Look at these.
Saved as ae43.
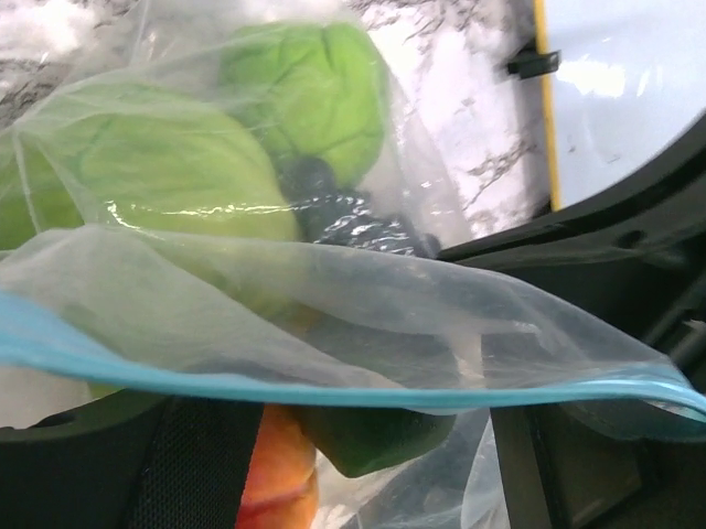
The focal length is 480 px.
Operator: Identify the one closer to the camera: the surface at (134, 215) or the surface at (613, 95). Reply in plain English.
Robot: That would be the surface at (134, 215).
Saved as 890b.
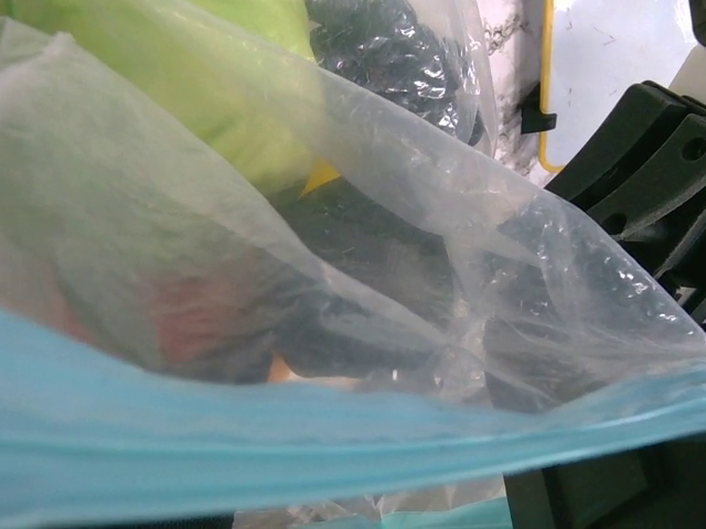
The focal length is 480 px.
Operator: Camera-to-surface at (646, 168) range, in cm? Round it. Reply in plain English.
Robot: Around 15 cm.
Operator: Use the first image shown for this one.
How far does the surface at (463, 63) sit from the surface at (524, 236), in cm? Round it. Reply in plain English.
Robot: My estimate is 19 cm.
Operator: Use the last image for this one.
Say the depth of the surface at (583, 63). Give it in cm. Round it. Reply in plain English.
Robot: The camera is 37 cm from the surface at (583, 63).
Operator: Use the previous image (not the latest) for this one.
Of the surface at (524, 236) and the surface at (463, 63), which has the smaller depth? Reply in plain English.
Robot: The surface at (524, 236).
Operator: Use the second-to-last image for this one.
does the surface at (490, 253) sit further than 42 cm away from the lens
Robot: no
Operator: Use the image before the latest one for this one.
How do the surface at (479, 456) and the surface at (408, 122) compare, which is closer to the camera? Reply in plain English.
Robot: Going with the surface at (408, 122).
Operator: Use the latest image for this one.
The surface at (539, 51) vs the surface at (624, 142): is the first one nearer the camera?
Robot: no
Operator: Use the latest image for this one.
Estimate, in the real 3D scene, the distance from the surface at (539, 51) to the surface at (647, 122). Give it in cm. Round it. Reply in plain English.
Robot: The distance is about 29 cm.
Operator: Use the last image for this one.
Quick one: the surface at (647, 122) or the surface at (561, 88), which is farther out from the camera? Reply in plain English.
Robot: That would be the surface at (561, 88).
